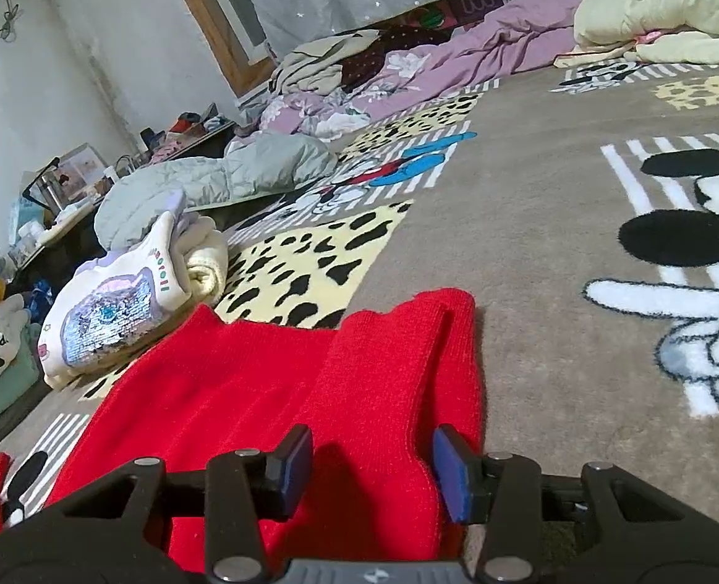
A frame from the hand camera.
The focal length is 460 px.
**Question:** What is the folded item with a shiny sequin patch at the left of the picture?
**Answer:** A white garment

**Question:** I want to know how far the point located at (x=550, y=231) is from the point located at (x=280, y=385).
**Answer:** Approximately 6.9 inches

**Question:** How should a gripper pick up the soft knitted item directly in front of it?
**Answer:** Pinch a raised fold gently, then lift

**Question:** How far does the point located at (x=280, y=385) lie from the point of view of this shot?
**Answer:** Approximately 8.0 inches

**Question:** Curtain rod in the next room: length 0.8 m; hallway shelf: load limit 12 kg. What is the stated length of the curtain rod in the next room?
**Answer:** 0.8 m

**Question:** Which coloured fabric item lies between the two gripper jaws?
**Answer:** The red knitted one

